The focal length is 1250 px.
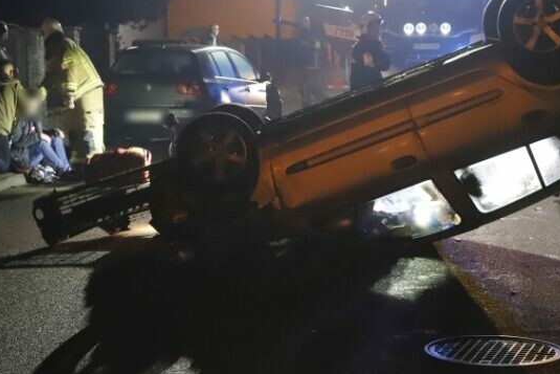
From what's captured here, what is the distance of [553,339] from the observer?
20.4 ft

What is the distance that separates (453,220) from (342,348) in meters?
1.99

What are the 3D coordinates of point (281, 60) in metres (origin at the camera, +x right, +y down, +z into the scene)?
(0.04, -4.32, 42.54)

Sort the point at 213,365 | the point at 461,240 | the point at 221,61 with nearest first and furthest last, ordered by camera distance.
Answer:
the point at 213,365 → the point at 461,240 → the point at 221,61

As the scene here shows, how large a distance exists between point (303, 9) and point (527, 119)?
55981mm

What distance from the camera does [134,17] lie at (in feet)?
125

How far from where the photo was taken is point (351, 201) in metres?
7.62

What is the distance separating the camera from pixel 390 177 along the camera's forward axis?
751 centimetres

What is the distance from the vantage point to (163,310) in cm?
719

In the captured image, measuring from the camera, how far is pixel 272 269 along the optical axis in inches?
326

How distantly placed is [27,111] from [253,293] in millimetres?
7740

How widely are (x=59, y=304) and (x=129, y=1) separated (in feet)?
101

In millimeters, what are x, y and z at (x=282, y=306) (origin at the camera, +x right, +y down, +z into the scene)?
(12, 681, 7191)

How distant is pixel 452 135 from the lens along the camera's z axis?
24.4 ft

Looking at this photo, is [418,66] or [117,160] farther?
[117,160]

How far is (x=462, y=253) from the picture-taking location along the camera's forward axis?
8.83m

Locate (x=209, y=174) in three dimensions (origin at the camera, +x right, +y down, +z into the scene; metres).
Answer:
(-0.43, -0.08, 7.75)

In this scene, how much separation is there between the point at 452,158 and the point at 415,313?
108 cm

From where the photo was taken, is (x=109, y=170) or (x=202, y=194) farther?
(x=109, y=170)

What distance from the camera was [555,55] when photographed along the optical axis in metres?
7.36

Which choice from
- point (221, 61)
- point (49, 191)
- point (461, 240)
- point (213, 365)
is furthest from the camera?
point (221, 61)

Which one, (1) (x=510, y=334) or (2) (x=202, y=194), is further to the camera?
(2) (x=202, y=194)

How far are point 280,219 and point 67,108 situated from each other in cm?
661
